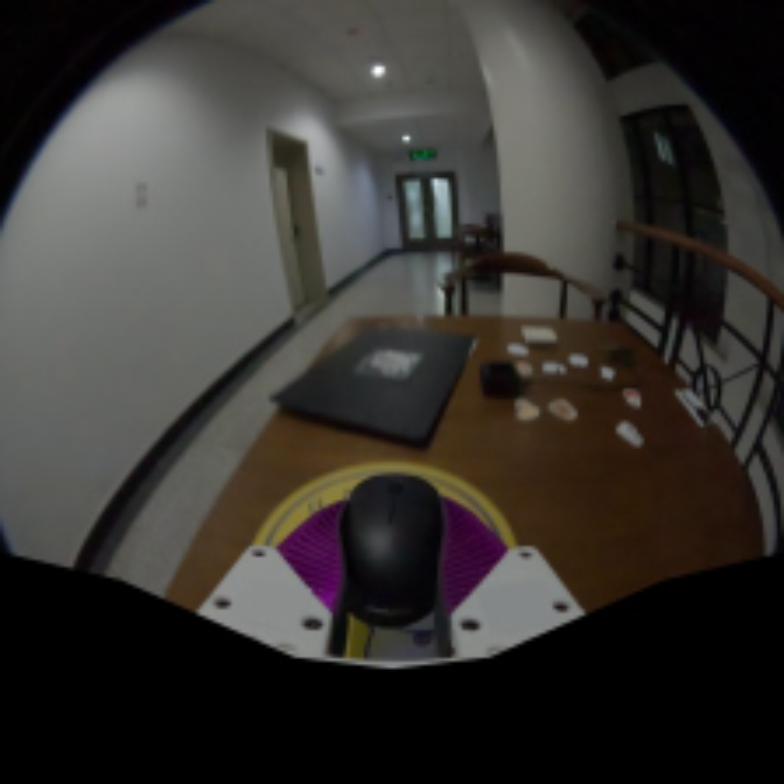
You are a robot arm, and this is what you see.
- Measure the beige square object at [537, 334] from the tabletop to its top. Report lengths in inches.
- 0.8 inches.
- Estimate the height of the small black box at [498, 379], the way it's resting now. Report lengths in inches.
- 1.2 inches.
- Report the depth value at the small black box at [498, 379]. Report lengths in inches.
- 15.3 inches.
